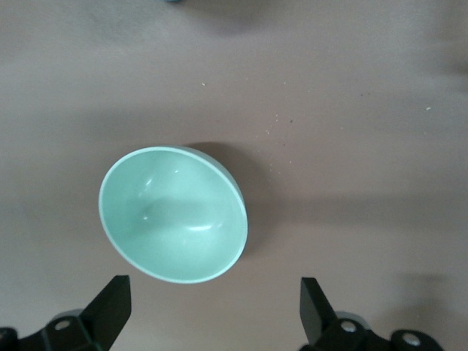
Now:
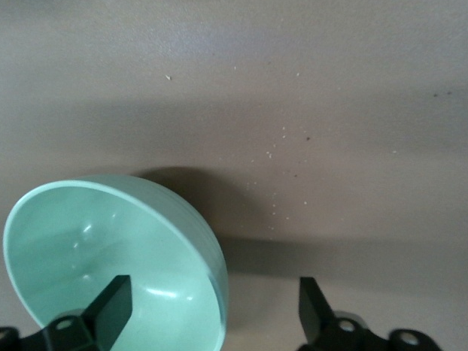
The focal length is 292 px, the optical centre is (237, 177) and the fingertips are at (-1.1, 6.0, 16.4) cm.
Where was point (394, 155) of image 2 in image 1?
[342, 130]
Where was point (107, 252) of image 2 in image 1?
[161, 199]
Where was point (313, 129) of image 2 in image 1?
[294, 115]
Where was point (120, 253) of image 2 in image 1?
[169, 200]
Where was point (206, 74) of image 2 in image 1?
[228, 82]
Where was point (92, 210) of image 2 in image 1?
[155, 169]
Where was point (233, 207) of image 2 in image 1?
[245, 167]
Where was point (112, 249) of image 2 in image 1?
[164, 197]
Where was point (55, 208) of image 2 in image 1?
[134, 167]
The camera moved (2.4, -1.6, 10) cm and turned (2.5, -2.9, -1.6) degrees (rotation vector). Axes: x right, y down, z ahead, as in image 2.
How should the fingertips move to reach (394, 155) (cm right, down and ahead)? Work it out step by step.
In image 1: (342, 130)
Lens distortion: small
With the camera's turn undone = (342, 130) rotated by (-2.5, 2.9, 1.6) degrees = (359, 145)
Disparity in x = 359 - 394 = -35 px
Pixels from centre = 359 - 237 = 122 px
Depth = (focal length * move right - pixels from centre * move ahead) / disparity = (292 * 2.4 - 122 * 10) / (-35) = (700.8 - 1220) / (-35) = -519.2 / (-35) = 14.8 cm
Right of the camera = (x - centre x) * depth / focal length = (394 - 237) * 14.8 / 292 = 8.0 cm
Down from the camera = (y - centre y) * depth / focal length = (155 - 177) * 14.8 / 292 = -1.1 cm
From the fingertips = (right, down, depth) - fingertips = (8.0, -1.1, 14.8) - (-1.1, 6.0, 16.4) = (9.1, -7.1, -1.6) cm
Between the fingers? no
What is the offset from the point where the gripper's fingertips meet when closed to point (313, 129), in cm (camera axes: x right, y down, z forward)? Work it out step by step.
In image 1: (294, 115)
Lens distortion: small
With the camera's turn undone = (294, 115) rotated by (-2.5, 2.9, 1.6) degrees = (311, 129)
Disparity in x = 311 - 313 = -2 px, too small to triangulate
Estimated depth: about 15.5 cm
Right of the camera = (x - centre x) * depth / focal length = (313 - 237) * 15.5 / 292 = 4.0 cm
Down from the camera = (y - centre y) * depth / focal length = (129 - 177) * 15.5 / 292 = -2.5 cm
From the fingertips = (right, down, depth) - fingertips = (4.0, -2.5, 15.5) - (-1.1, 6.0, 16.4) = (5.1, -8.5, -0.9) cm
Between the fingers? no
